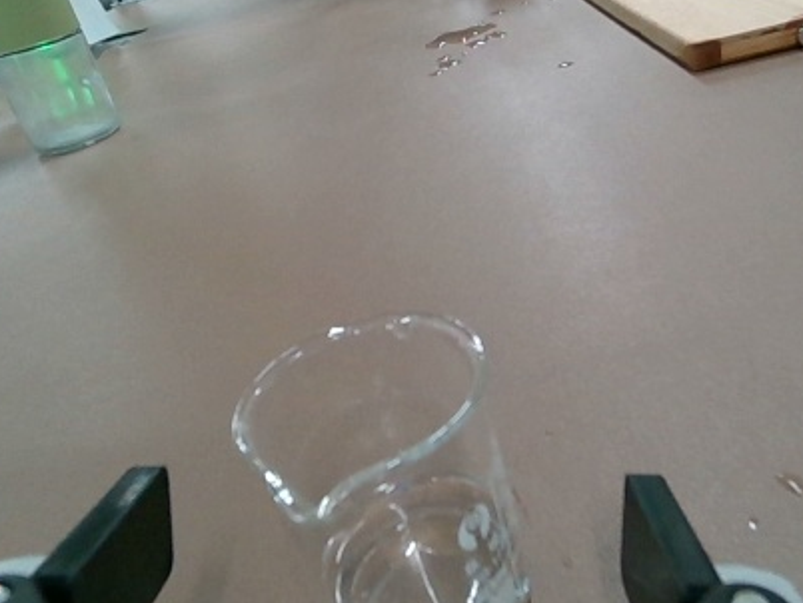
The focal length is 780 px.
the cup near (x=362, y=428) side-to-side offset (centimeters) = left by 1.3
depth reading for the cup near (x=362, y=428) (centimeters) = 20.5
